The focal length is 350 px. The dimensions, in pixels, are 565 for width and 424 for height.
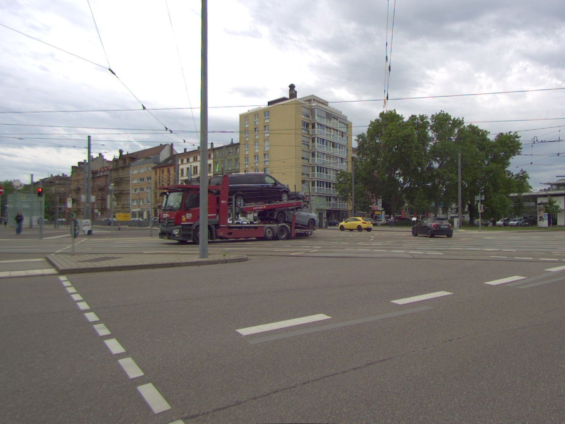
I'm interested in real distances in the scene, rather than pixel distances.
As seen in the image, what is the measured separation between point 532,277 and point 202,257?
8.15 meters

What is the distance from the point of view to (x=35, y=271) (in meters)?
7.76

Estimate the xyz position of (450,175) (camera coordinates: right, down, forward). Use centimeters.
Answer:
(2698, -563, 5476)

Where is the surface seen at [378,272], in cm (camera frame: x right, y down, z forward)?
(227, 138, 809)

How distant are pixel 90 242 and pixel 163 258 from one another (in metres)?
8.66

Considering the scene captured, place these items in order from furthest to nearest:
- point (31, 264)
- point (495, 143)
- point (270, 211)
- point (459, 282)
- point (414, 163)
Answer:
point (495, 143), point (414, 163), point (270, 211), point (31, 264), point (459, 282)

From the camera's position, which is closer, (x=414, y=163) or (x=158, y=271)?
(x=158, y=271)

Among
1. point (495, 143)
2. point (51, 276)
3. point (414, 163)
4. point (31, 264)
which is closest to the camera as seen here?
point (51, 276)

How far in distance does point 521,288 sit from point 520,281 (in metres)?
0.70

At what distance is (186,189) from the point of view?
17.6 meters

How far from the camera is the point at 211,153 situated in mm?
80944

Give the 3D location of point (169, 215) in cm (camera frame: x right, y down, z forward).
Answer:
(-571, 15, 1792)

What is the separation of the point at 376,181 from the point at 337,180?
12.4 metres

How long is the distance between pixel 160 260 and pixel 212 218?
354 inches

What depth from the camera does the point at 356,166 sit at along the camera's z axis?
6352 cm

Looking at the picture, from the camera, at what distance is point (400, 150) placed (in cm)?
5650

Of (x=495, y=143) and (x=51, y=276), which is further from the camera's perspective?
(x=495, y=143)

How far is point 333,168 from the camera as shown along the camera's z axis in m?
71.8

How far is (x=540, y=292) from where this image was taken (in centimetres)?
618

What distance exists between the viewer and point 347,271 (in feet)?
26.7

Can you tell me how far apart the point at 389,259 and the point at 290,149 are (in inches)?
2209

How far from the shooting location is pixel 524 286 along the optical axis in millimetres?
6527

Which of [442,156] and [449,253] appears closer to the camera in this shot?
[449,253]
